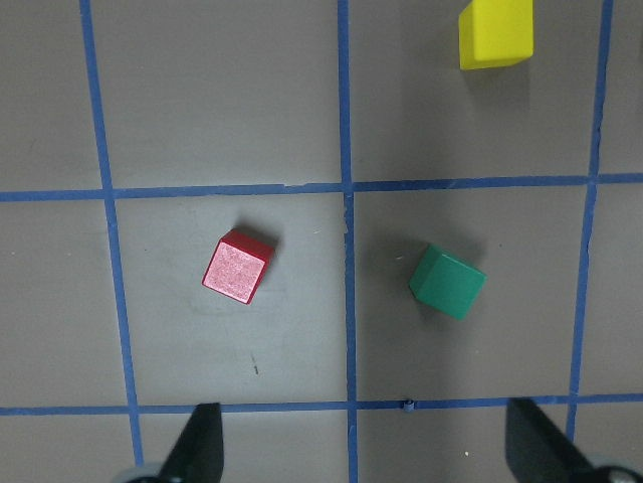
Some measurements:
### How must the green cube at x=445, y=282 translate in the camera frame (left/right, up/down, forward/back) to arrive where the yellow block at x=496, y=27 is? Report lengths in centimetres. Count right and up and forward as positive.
3.2, 21.5, -4.3

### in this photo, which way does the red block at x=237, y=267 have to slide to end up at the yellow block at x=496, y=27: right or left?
right

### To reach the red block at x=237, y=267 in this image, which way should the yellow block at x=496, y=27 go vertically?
down

